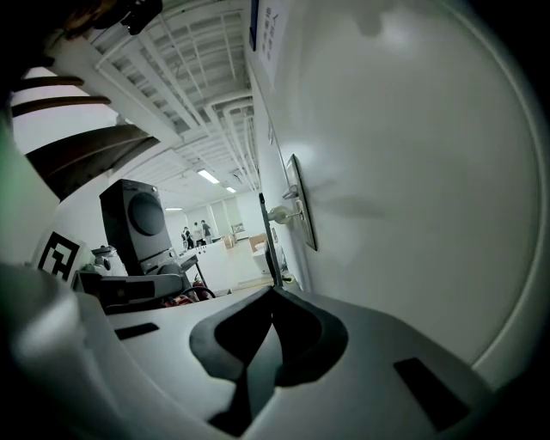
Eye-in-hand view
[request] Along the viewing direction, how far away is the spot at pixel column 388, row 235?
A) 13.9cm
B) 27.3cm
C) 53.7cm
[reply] A
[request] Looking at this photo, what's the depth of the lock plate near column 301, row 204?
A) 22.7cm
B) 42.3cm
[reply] B
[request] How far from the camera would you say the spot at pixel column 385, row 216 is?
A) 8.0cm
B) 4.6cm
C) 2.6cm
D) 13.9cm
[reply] D
